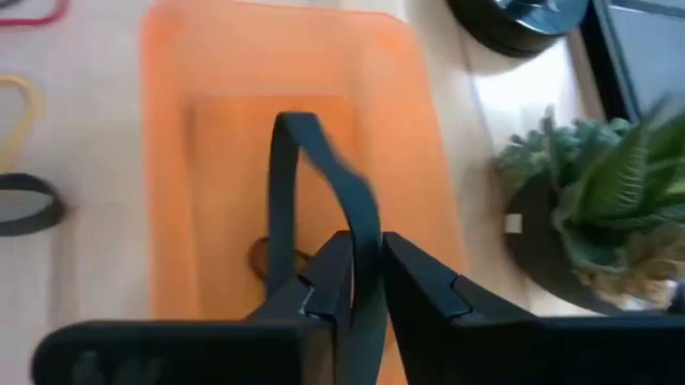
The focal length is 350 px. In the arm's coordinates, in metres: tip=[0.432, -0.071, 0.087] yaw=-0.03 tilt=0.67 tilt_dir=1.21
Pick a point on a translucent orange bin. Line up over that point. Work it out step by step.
Translucent orange bin: pixel (246, 60)
Spot straight below the gripper: (374, 249)
Offset right in the picture ≈ -0.049 m
Offset up in the picture ≈ 0.124 m
Picture right, in the arm's axes = (cos(yaw), sin(yaw)) = (cos(-0.03), sin(-0.03)) = (1.000, -0.030)
Picture up, in the arm's axes = (-sin(yaw), cos(yaw)) = (0.030, 1.000)
Move = offset right * picture right + offset up * picture up = -0.049 * (1.000, -0.030) + 0.124 * (0.030, 1.000) = (-0.045, 0.125) m
New position = tip + move = (0.432, -0.071) + (-0.045, 0.125) = (0.387, 0.054) m
Length of the move = sqrt((-0.045)^2 + 0.125^2) = 0.133 m
Already lined up (within 0.02 m)? 0.133 >= 0.02, so no
